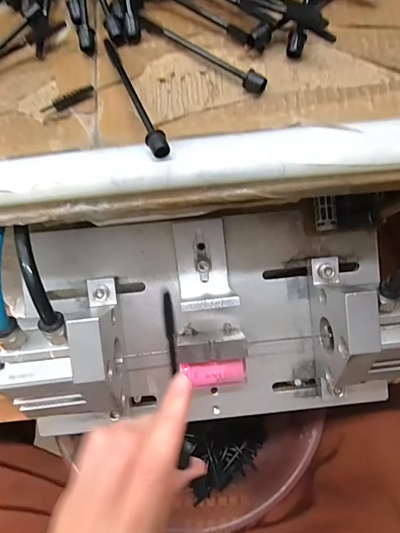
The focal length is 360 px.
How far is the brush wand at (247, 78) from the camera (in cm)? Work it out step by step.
Edges: (140, 15), (265, 89)
True span ~ 8.8 cm
Apparent span = sqrt((265 - 140)**2 + (89 - 15)**2) = 145 px
Distance from the camera = focal length * true span / apparent span = 360 * 8.8 / 145 = 21.8 cm
